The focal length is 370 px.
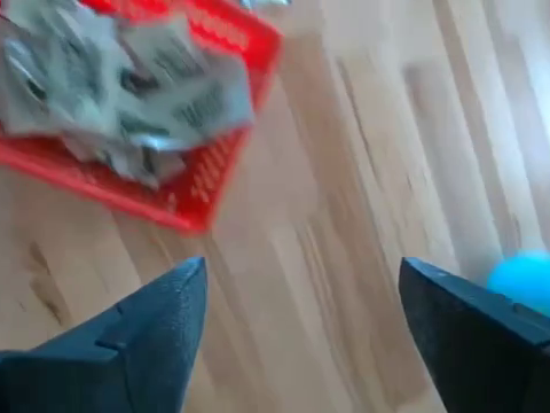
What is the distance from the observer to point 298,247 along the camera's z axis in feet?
0.859

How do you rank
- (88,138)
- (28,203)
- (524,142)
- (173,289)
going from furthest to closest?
1. (524,142)
2. (28,203)
3. (88,138)
4. (173,289)

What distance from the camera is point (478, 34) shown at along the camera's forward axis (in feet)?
0.960

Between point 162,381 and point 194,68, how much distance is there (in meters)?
0.175

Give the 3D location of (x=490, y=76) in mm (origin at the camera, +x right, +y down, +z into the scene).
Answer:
(173, -104, 298)

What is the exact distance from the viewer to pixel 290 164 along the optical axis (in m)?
0.257

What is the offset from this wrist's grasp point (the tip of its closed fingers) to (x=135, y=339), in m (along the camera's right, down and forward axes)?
(-0.033, 0.003, -0.047)

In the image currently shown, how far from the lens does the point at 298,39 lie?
0.833 feet

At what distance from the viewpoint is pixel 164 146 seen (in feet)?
0.640

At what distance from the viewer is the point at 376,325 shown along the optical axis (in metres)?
0.282

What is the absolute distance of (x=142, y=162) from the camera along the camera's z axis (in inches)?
8.14

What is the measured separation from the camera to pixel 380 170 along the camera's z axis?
0.276 m

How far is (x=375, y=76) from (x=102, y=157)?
193mm

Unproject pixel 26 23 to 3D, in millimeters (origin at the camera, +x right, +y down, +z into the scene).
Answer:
(-119, -87, 176)

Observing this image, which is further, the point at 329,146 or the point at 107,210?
the point at 329,146

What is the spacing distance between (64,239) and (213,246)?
0.089 m

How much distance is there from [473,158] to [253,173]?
18.0 cm

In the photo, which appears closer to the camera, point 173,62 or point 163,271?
point 173,62

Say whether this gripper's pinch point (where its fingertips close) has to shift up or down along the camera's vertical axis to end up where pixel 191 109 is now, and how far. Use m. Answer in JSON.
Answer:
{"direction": "up", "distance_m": 0.073}

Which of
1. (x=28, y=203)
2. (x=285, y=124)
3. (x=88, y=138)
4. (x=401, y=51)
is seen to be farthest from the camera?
(x=401, y=51)

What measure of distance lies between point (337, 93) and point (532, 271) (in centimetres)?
19.9

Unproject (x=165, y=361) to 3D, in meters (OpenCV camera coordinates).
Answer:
(-0.022, 0.031, 0.075)

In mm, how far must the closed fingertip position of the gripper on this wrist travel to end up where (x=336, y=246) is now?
164

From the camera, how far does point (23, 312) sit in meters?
0.217

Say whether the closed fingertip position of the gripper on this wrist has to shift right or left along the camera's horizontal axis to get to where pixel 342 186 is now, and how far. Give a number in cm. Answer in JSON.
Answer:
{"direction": "right", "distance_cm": 3.8}

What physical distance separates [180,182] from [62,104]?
0.250 ft

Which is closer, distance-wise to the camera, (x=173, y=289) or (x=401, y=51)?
(x=173, y=289)
